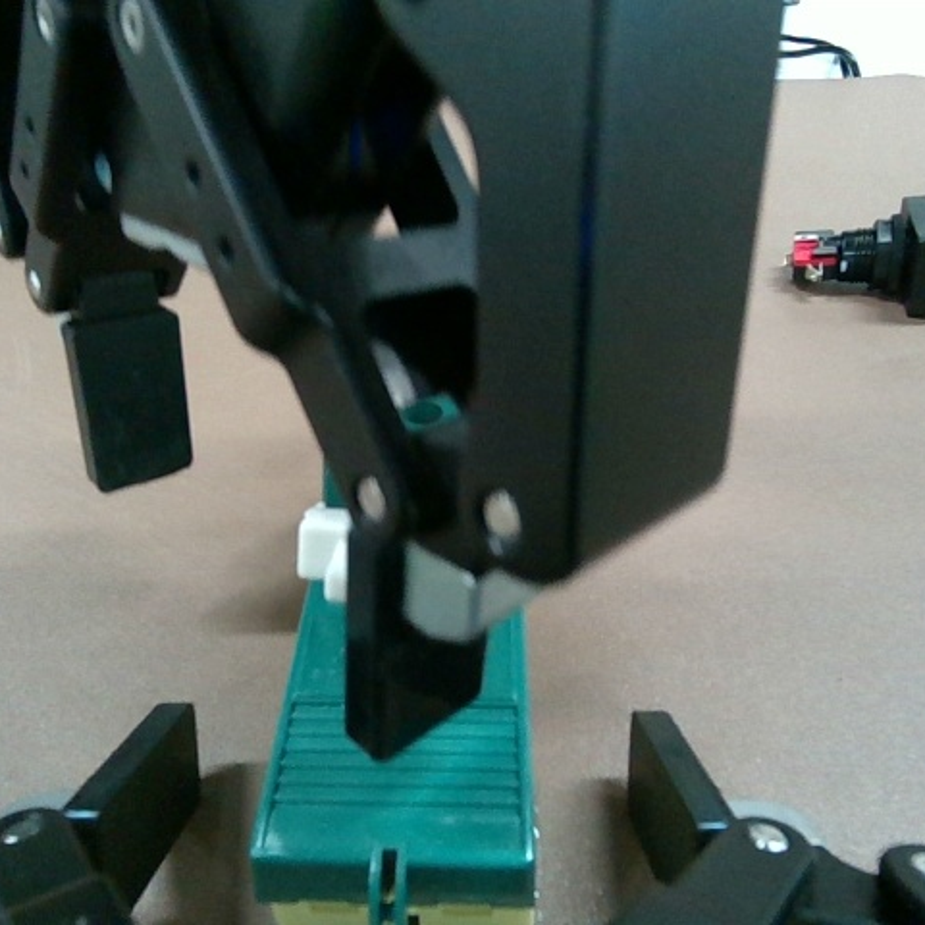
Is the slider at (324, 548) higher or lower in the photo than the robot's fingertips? Higher
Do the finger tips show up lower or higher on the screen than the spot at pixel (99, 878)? Higher
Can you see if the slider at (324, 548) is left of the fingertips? Yes
